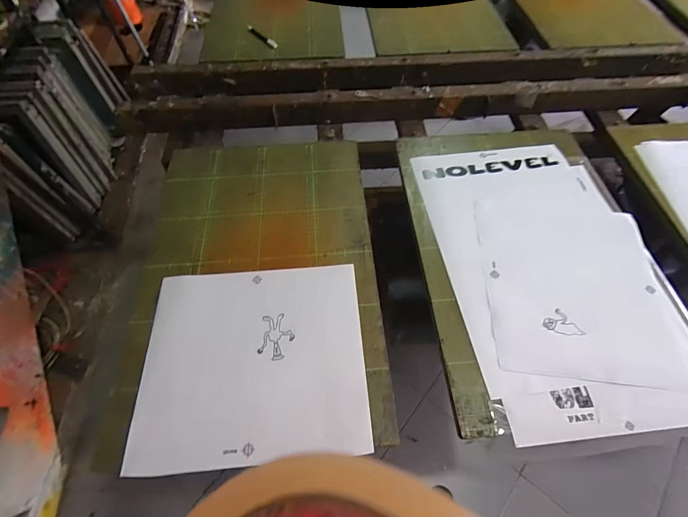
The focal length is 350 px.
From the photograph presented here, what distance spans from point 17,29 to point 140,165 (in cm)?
64.6

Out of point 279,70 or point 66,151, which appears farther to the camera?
point 66,151

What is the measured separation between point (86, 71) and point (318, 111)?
1.538 m

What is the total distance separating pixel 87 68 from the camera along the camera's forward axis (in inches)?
64.38

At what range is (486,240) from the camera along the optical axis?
2.036 ft

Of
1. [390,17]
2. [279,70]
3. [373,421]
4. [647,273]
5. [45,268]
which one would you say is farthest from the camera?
[45,268]

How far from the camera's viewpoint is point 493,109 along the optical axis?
2.615 ft

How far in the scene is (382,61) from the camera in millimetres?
841

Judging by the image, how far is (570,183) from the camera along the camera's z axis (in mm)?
684

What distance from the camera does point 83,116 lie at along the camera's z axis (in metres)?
1.667

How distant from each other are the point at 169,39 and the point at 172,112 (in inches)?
80.86

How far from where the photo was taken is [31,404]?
43.19 inches

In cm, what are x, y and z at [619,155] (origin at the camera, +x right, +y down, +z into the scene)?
(59.9, -22.5, 75.6)

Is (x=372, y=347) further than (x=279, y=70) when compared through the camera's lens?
No

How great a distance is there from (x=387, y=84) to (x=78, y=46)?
1.529 m

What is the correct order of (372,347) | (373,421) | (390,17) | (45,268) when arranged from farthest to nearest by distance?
(45,268)
(390,17)
(372,347)
(373,421)

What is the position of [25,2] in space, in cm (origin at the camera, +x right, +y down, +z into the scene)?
(-127.5, -102.5, 139.1)

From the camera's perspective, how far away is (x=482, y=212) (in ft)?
2.135

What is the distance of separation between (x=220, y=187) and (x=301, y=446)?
1.587ft

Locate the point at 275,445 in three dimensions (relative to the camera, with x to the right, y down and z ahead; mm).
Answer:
(-93, 255, 473)

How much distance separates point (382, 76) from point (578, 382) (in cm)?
76.0

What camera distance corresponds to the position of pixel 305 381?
1.679 feet

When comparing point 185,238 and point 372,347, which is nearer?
point 372,347
